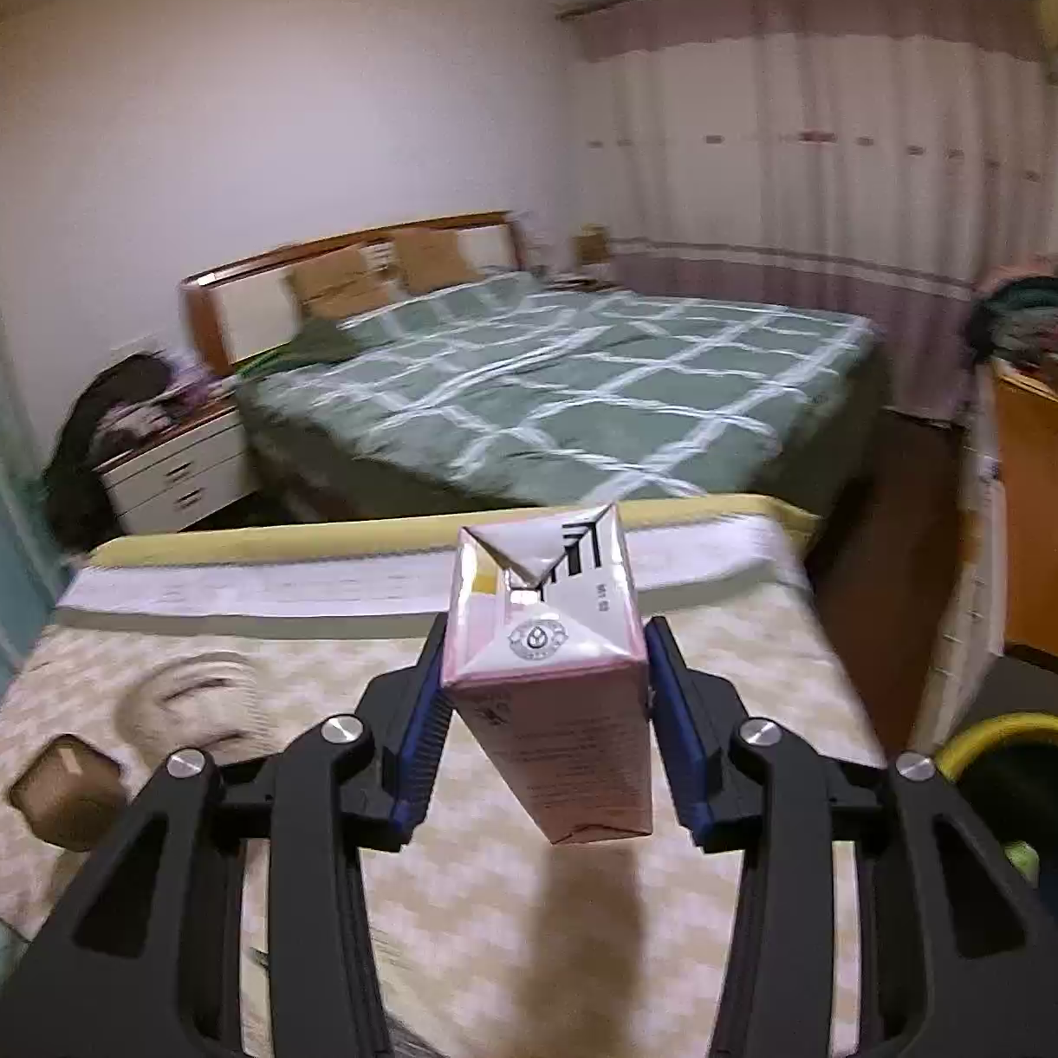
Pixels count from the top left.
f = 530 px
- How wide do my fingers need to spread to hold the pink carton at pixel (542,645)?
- 37 millimetres
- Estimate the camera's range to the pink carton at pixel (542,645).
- 97 millimetres
